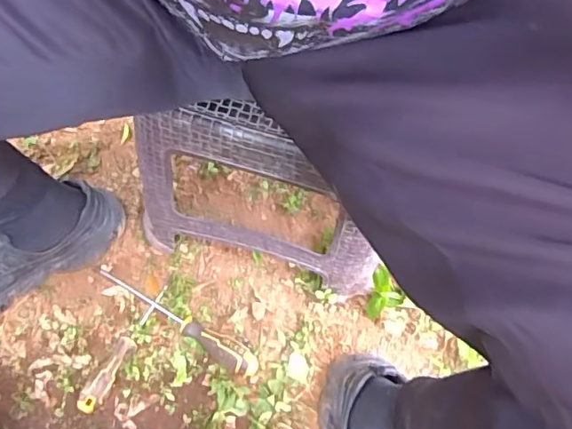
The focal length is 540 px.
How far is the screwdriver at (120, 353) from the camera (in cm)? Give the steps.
Opposite edges: (149, 306), (81, 412)
Real size across the line of sight ≈ 15.9 cm
Size in pixels = √((149 − 81)² + (412 − 306)²) = 126 px
Distance from the camera = focal length × real size ÷ size in pixels = 540 × 15.9 ÷ 126 = 68.1 cm
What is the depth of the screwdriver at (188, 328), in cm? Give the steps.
Opposite edges: (99, 273), (253, 359)
Real size across the line of sight ≈ 22.7 cm
Size in pixels = √((253 − 99)² + (359 − 273)²) = 176 px
Distance from the camera = focal length × real size ÷ size in pixels = 540 × 22.7 ÷ 176 = 69.6 cm
